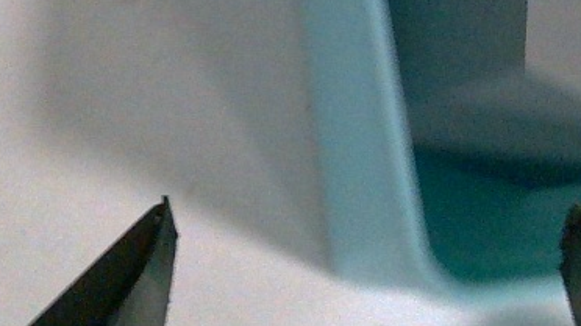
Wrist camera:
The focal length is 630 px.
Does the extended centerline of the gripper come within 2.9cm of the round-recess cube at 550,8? No
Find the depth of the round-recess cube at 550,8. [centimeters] 18
